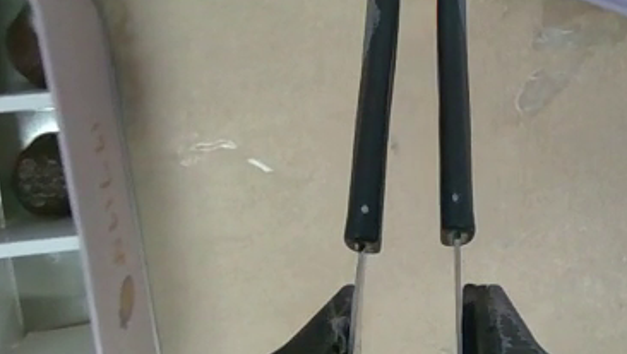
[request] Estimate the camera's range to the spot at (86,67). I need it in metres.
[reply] Depth: 0.270m.
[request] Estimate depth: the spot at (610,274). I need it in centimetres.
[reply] Close to 30.1cm.
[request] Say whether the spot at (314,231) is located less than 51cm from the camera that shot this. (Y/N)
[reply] Y.
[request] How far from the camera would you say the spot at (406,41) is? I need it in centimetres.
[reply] Depth: 29.0cm.
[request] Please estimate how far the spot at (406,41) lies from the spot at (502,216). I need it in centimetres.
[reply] The distance is about 8.2cm.
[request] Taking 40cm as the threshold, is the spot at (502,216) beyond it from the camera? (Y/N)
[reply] N.
